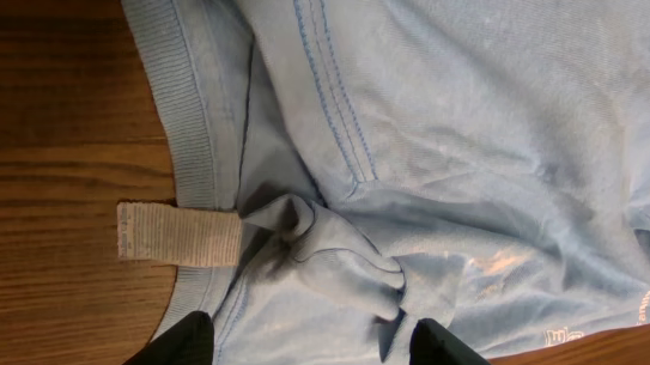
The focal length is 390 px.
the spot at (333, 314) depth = 199 millimetres
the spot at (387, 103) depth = 156 millimetres
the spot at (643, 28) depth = 172 millimetres
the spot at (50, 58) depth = 118 millimetres
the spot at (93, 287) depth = 158 millimetres
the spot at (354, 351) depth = 216 millimetres
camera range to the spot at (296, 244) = 150 millimetres
